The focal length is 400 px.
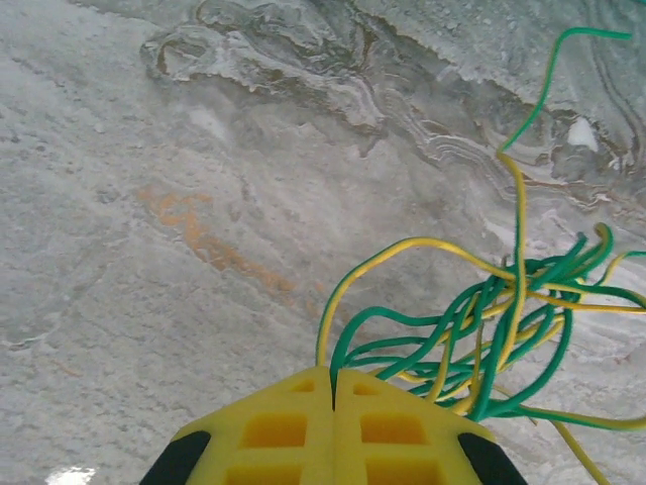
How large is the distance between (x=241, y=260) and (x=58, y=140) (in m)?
0.08

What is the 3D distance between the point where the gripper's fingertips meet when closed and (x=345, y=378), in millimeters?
12

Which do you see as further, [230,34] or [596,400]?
[596,400]

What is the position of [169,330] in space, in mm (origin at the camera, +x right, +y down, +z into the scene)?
(-61, 34, 152)

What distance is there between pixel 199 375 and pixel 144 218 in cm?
6.4

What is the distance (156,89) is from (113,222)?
5.5cm

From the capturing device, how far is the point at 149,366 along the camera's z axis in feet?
0.49

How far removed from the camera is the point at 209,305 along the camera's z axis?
15.7 centimetres

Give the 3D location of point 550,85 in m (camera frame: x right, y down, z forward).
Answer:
(0.122, -0.087, 0.215)

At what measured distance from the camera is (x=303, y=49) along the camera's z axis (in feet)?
0.57

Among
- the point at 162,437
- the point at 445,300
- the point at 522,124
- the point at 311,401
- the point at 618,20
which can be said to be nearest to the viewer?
the point at 311,401

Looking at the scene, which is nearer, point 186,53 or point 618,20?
point 186,53

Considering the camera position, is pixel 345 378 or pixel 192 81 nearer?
pixel 345 378

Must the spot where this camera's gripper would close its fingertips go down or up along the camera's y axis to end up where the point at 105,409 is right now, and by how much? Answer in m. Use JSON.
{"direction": "down", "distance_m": 0.026}

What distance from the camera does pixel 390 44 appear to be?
188mm

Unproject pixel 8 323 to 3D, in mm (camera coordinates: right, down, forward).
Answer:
(-112, 28, 137)

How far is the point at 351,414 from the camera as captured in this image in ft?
0.23

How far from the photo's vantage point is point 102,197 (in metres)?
0.15

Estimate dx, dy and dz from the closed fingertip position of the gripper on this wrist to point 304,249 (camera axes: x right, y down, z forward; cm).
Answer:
(-1.1, -3.3, 7.6)

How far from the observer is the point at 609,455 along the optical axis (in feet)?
0.69

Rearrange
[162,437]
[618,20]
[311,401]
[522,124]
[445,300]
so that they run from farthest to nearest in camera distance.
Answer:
[618,20] → [522,124] → [445,300] → [162,437] → [311,401]

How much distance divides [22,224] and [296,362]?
0.374 ft

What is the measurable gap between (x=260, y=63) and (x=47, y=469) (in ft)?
0.57

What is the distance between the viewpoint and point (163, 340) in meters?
0.15

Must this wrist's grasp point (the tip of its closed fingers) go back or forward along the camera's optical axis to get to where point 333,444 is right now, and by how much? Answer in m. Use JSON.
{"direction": "back", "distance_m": 0.033}

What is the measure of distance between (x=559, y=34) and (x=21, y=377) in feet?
0.98

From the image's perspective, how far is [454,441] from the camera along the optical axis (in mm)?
61
